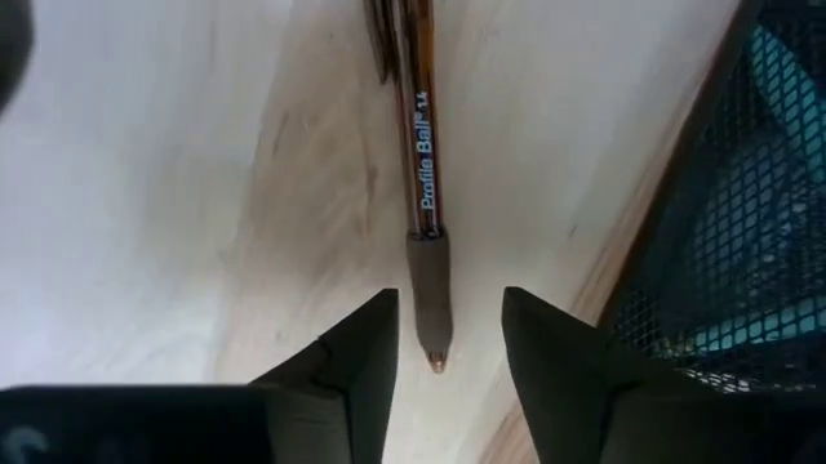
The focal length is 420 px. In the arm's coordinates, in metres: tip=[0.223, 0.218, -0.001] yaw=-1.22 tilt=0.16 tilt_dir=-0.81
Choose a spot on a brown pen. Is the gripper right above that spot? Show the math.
Brown pen: pixel (426, 193)
Where the gripper would land: (452, 305)
Offset right in the picture: about -0.007 m
Offset up in the picture: about 0.031 m
Picture right, in the arm's axes = (cos(yaw), sin(yaw)) = (cos(-1.22), sin(-1.22)) = (0.344, -0.939)
Picture up, in the arm's axes = (-sin(yaw), cos(yaw)) = (0.939, 0.344)
Move = offset right * picture right + offset up * picture up = -0.007 * (0.344, -0.939) + 0.031 * (0.939, 0.344) = (0.027, 0.017) m
Target = tip + move = (0.223, 0.218) + (0.027, 0.017) = (0.250, 0.235) m
Distance to move = sqrt(0.027^2 + 0.017^2) = 0.032 m
Lined up (within 0.02 m)? 0.032 >= 0.02, so no
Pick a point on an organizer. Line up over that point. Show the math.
Organizer: pixel (736, 221)
Where the gripper would land: (452, 305)
Offset right in the picture: about 0.084 m
Offset up in the picture: about 0.019 m
Picture right, in the arm's axes = (cos(yaw), sin(yaw)) = (cos(-1.22), sin(-1.22)) = (0.344, -0.939)
Picture up, in the arm's axes = (-sin(yaw), cos(yaw)) = (0.939, 0.344)
Move = offset right * picture right + offset up * picture up = 0.084 * (0.344, -0.939) + 0.019 * (0.939, 0.344) = (0.047, -0.072) m
Target = tip + move = (0.223, 0.218) + (0.047, -0.072) = (0.270, 0.146) m
Distance to move = sqrt(0.047^2 + (-0.072)^2) = 0.086 m
Lined up already (within 0.02 m)? 0.086 >= 0.02, so no
